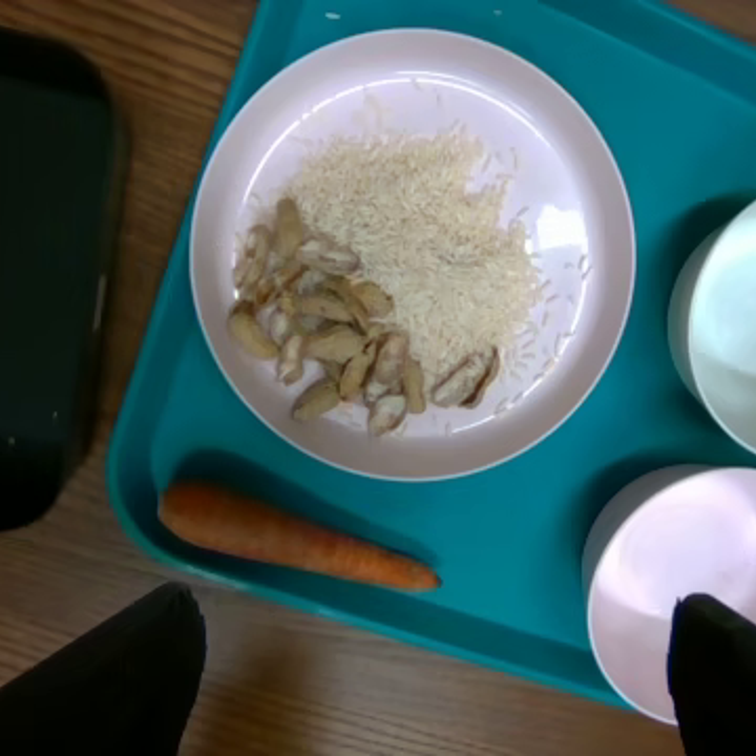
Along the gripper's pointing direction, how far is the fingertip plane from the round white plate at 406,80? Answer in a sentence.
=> Projected onto the approach axis, the distance from the fingertips to the round white plate at 406,80 comes to 24.2cm.
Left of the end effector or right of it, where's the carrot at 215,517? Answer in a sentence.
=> To center on the carrot, the arm must translate left.
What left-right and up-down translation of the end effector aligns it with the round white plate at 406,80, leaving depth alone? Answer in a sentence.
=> The horizontal and vertical correction to target the round white plate at 406,80 is 1.4cm to the left and 5.9cm up.
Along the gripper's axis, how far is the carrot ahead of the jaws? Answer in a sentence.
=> To be level with the carrot, the gripper must still advance 16.1cm.
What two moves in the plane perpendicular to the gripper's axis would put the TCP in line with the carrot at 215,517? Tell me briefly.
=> It's 9.4cm to the left and 10.6cm down.
